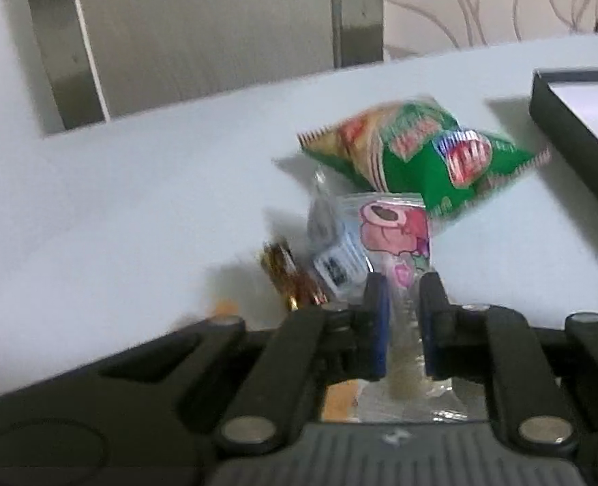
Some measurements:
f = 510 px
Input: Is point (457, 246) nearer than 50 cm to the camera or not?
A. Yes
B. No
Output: A. Yes
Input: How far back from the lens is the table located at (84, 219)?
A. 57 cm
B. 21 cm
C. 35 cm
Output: C. 35 cm
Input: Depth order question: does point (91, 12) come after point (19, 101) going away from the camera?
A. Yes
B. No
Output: B. No
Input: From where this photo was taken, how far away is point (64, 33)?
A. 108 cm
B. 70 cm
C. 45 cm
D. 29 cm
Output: C. 45 cm
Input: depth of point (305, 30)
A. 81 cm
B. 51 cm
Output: B. 51 cm
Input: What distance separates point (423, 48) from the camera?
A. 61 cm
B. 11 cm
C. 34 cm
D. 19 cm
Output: A. 61 cm
